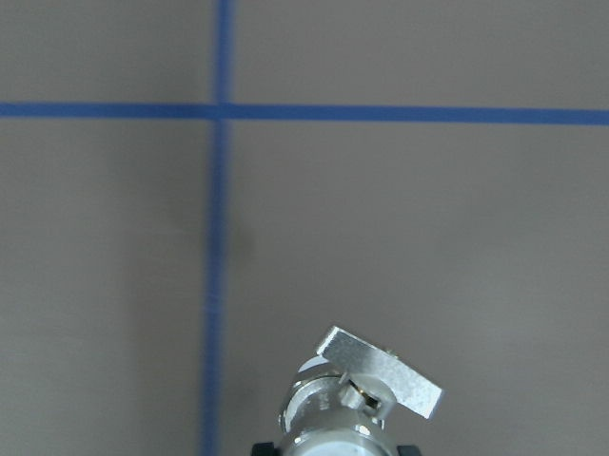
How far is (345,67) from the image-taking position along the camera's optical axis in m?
0.285

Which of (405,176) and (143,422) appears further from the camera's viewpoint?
(143,422)

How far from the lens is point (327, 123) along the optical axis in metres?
0.291

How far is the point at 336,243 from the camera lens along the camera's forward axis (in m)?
0.305

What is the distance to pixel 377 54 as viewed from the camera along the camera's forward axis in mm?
283

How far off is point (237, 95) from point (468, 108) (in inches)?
5.96

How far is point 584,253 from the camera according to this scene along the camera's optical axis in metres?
0.306

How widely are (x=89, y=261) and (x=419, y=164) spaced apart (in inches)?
9.27

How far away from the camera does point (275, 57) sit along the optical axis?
0.930ft

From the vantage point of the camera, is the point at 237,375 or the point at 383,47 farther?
the point at 237,375

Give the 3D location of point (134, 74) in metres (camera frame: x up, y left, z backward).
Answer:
(0.100, 0.110, -0.285)

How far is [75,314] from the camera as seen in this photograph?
0.314 metres

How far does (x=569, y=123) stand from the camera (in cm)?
29.1

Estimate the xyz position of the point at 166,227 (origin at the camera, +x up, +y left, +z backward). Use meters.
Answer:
(0.002, 0.094, -0.303)

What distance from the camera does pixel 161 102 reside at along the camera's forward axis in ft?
0.944

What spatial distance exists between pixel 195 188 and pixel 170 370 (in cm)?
13.4

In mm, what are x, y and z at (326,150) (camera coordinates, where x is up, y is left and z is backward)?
(53, -15, -294)

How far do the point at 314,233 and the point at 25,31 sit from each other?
0.744ft

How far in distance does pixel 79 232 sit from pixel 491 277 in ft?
0.944

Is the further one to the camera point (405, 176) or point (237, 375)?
point (237, 375)

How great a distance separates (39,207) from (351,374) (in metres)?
0.243
